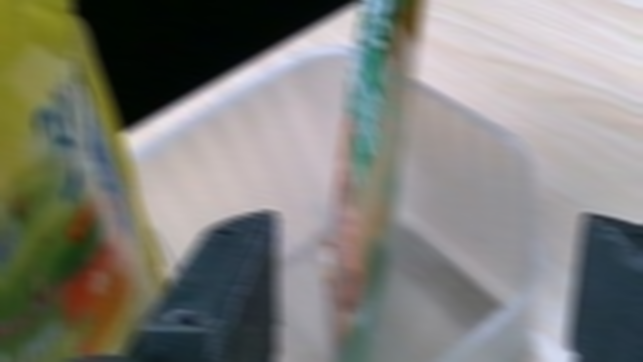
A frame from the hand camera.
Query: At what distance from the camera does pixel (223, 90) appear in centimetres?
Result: 48.0 cm
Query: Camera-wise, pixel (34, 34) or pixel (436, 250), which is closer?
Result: Pixel (34, 34)
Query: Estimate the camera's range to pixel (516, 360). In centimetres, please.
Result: 26.1 cm
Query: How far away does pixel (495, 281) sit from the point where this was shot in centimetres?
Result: 28.3 cm
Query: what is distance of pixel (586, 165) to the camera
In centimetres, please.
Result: 32.9 cm
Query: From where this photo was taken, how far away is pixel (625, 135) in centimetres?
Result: 33.6 cm
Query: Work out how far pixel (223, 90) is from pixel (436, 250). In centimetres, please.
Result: 22.9 cm
